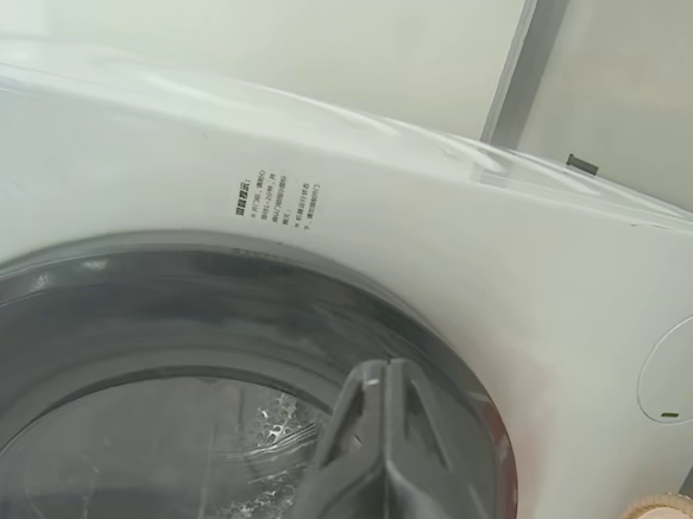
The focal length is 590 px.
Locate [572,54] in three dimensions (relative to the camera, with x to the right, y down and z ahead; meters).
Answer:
(0.358, -0.323, 0.953)

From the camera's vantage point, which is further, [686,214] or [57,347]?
[686,214]

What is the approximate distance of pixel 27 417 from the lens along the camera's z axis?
1.288 ft

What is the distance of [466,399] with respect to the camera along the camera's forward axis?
405 mm

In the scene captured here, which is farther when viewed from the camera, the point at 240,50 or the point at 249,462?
the point at 240,50

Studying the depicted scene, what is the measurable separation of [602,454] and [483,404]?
0.155 metres

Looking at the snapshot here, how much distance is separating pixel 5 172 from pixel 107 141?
59mm

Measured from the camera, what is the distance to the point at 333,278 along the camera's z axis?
1.212 ft

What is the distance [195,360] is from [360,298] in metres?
0.118

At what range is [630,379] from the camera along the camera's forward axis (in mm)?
457

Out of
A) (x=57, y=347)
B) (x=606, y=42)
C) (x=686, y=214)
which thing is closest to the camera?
(x=57, y=347)

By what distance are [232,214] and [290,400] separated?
0.489 ft

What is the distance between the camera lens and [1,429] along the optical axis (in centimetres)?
39.0

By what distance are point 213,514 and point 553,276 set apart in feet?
1.125

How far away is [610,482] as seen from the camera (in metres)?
0.486

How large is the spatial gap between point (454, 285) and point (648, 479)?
28.6cm

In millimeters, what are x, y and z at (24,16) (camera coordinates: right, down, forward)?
(-407, -305, 842)

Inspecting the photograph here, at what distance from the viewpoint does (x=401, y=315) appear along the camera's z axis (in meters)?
0.382

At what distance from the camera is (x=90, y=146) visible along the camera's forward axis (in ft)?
1.192

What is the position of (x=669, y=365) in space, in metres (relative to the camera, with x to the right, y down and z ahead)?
(0.273, 0.087, 0.460)

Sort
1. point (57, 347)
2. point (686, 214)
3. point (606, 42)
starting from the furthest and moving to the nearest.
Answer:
point (606, 42), point (686, 214), point (57, 347)

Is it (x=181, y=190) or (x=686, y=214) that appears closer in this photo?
(x=181, y=190)

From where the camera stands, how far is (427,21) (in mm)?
913
